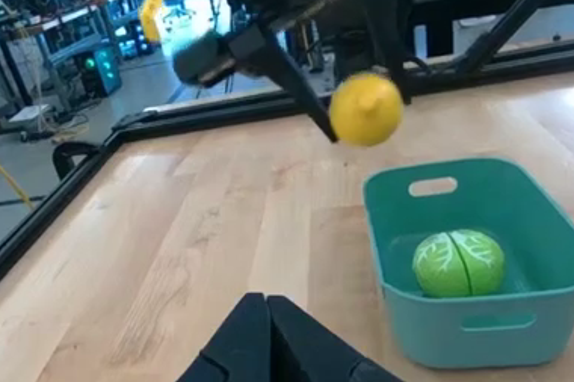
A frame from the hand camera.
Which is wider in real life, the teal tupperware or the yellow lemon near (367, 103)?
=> The teal tupperware
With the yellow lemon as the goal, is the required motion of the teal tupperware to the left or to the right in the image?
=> Left
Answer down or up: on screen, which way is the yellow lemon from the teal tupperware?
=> Up
